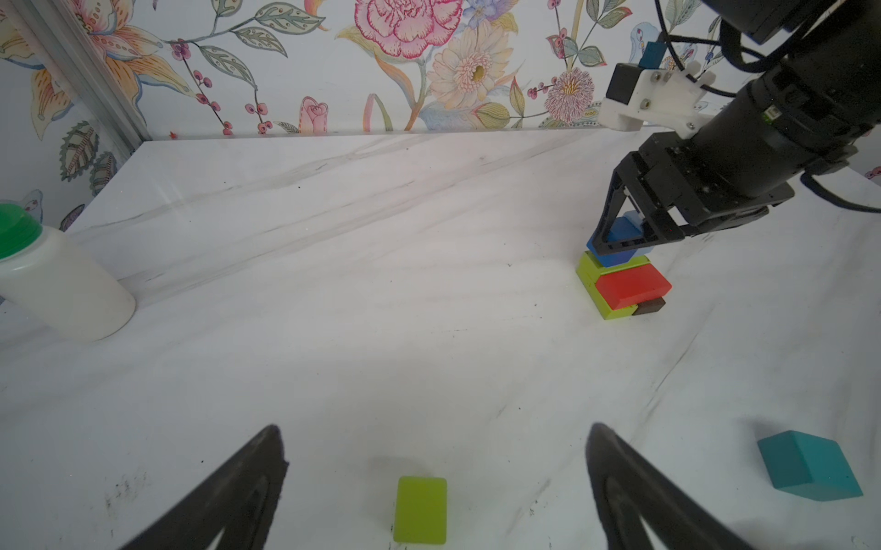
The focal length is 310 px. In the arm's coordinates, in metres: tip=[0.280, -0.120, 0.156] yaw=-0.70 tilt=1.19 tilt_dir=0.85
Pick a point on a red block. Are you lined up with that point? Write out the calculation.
Red block: at (632, 285)
Spot straight below the gripper: (425, 502)
Gap right in the image ~ 0.194 m
Gap up in the image ~ 0.156 m
Image right, in the arm's axes = (cos(yaw), sin(yaw)) = (cos(-0.70), sin(-0.70)) = (0.765, -0.644)
Image up, in the arm's axes = (-sin(yaw), cos(yaw)) = (0.644, 0.765)
Move = gap right * image right + gap up * image up = 0.194 * (0.765, -0.644) + 0.156 * (0.644, 0.765) = (0.249, -0.006) m
New position = tip + move = (0.280, -0.120) + (0.249, -0.006) = (0.529, -0.126) m
Length of the move = sqrt(0.249**2 + (-0.006)**2) = 0.249 m
Lined up (within 0.02 m)? 0.249 >= 0.02, so no
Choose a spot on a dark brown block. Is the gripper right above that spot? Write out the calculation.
Dark brown block: at (650, 308)
Spot straight below the gripper: (425, 502)
Gap right in the image ~ 0.218 m
Gap up in the image ~ 0.145 m
Image right, in the arm's axes = (cos(yaw), sin(yaw)) = (cos(-0.70), sin(-0.70)) = (0.765, -0.644)
Image up, in the arm's axes = (-sin(yaw), cos(yaw)) = (0.644, 0.765)
Move = gap right * image right + gap up * image up = 0.218 * (0.765, -0.644) + 0.145 * (0.644, 0.765) = (0.260, -0.029) m
New position = tip + move = (0.280, -0.120) + (0.260, -0.029) = (0.540, -0.149) m
Length of the move = sqrt(0.260**2 + (-0.029)**2) = 0.262 m
Lined up (within 0.02 m)? 0.262 >= 0.02, so no
